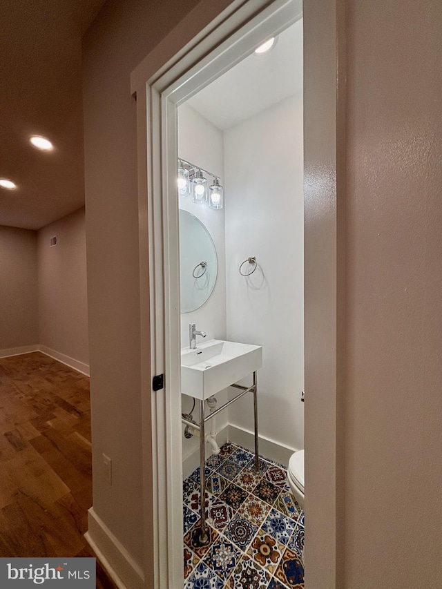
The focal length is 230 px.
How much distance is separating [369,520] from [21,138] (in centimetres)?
302

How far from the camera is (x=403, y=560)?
41 centimetres

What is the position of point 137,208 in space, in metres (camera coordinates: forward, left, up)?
(0.92, 0.33, 0.34)

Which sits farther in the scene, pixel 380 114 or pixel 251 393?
pixel 251 393

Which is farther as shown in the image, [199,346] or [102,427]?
[199,346]

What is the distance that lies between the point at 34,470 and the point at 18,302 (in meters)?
4.12

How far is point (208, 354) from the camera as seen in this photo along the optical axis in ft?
5.81

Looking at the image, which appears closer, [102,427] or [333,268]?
[333,268]

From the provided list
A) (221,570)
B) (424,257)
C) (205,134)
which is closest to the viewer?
(424,257)

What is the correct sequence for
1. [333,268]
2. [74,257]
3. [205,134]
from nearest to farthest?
[333,268], [205,134], [74,257]

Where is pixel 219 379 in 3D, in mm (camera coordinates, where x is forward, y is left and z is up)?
(1443, 6, -526)

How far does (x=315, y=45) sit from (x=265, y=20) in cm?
27

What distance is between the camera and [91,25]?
1.09 m

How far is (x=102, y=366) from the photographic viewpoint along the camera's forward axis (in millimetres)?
1136

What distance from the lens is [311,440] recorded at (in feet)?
1.62

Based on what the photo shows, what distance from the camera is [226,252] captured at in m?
2.09

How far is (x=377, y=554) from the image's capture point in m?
0.43

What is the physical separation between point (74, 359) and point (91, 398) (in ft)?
10.9

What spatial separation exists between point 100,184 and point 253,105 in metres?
1.41

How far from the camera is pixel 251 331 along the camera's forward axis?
1977 mm

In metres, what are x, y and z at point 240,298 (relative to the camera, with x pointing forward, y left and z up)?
(2.03, -0.17, -0.04)

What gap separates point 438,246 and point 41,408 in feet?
11.9

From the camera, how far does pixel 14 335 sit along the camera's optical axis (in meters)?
4.62
